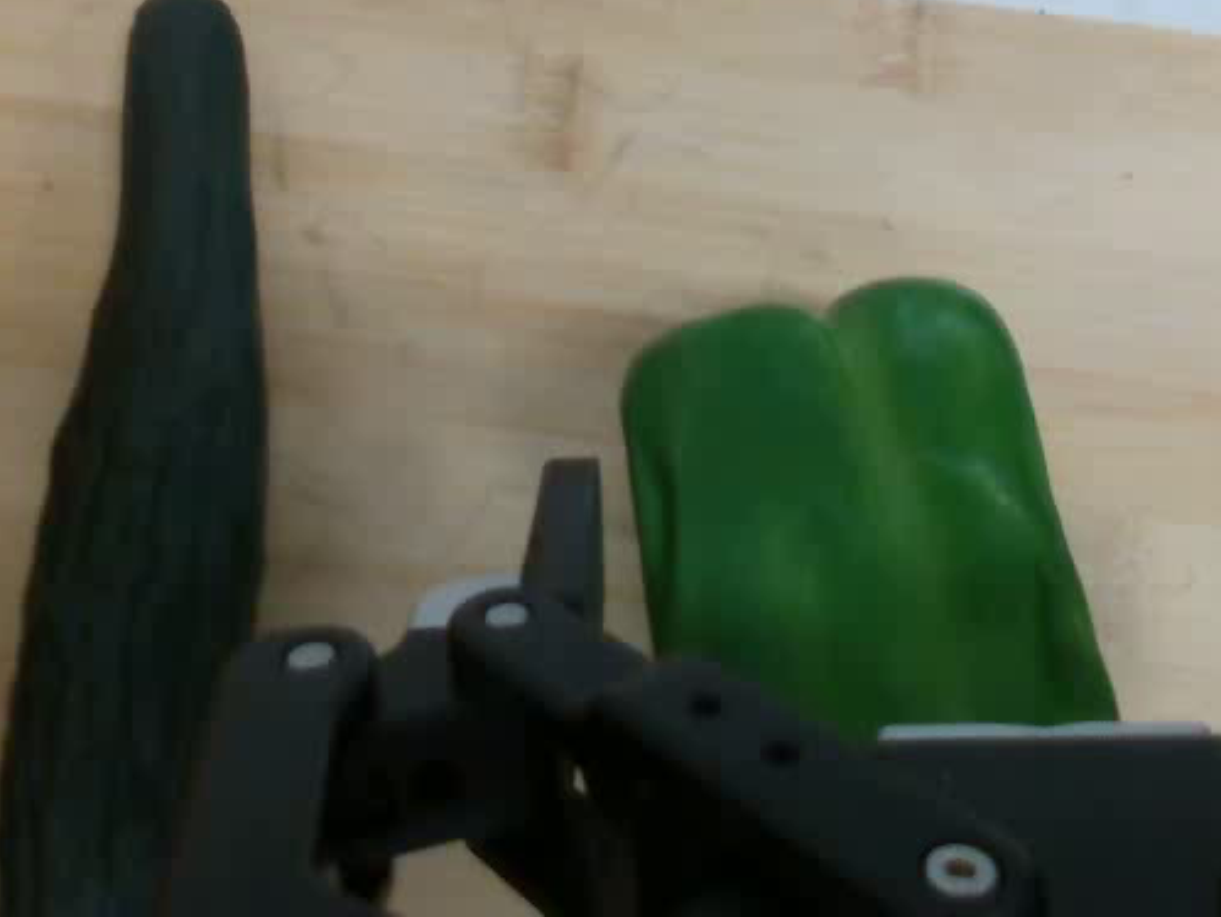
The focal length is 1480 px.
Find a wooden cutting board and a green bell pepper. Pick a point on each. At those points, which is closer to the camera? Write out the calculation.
Wooden cutting board: pixel (636, 207), depth ≈ 27.3 cm
Green bell pepper: pixel (866, 501), depth ≈ 20.6 cm
Compare the depths: 20.6 < 27.3
Closer: green bell pepper
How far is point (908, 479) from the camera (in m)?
0.209
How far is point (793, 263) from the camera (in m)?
0.272
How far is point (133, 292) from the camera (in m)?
0.244
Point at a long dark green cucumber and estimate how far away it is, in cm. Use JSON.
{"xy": [143, 474], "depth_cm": 23.1}
